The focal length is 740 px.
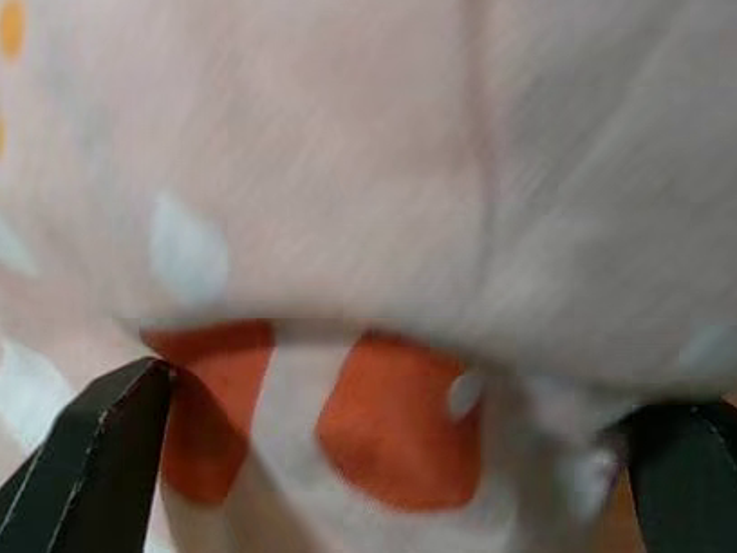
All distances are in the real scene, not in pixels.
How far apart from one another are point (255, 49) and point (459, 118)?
21 millimetres

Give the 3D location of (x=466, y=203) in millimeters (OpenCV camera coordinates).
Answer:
(9, -7, 67)

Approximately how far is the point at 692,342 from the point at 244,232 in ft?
0.16

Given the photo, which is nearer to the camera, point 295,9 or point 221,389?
point 295,9

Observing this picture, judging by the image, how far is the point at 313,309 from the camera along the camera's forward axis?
82mm

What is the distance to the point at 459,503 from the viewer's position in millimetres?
90

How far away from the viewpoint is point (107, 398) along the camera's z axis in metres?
0.09

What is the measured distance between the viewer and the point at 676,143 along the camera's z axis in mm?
63

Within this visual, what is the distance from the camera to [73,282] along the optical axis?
112 mm

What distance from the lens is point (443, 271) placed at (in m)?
0.07

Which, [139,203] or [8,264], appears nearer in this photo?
[139,203]

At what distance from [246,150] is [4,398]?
9.9 cm

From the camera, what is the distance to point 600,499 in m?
0.10

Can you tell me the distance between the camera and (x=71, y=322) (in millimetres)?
120

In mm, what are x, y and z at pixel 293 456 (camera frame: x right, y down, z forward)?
(-10, 23, 95)

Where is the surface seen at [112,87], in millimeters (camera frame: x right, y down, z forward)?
(-28, -21, 81)

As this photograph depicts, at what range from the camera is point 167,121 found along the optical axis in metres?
0.08

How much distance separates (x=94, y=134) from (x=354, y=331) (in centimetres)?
3.9

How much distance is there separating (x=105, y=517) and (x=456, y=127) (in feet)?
0.19
